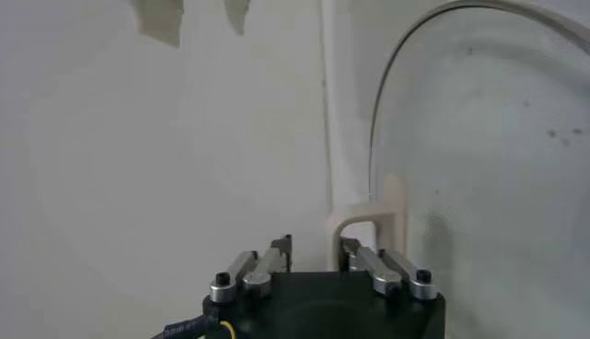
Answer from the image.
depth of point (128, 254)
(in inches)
23.7 inches
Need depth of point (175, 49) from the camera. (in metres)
0.523 metres
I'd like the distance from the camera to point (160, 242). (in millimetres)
601 millimetres
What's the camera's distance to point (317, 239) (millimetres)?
626 millimetres
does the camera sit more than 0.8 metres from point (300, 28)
no
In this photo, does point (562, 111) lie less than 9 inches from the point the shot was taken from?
yes
